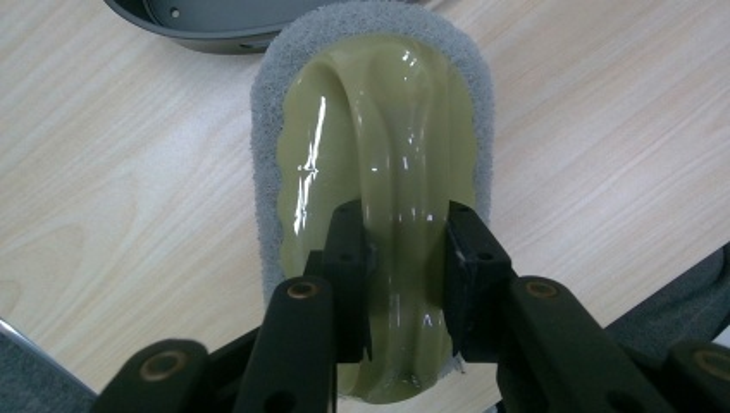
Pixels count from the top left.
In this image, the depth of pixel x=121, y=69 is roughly 18 centimetres.
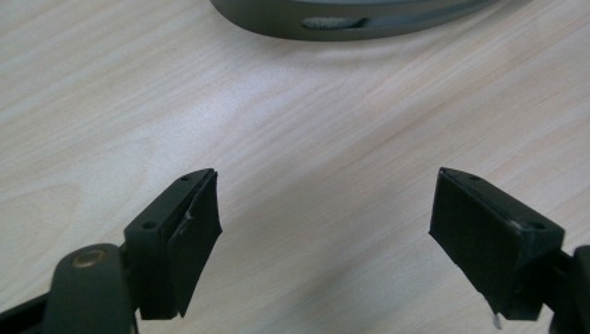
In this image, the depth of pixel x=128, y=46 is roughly 15 centimetres.
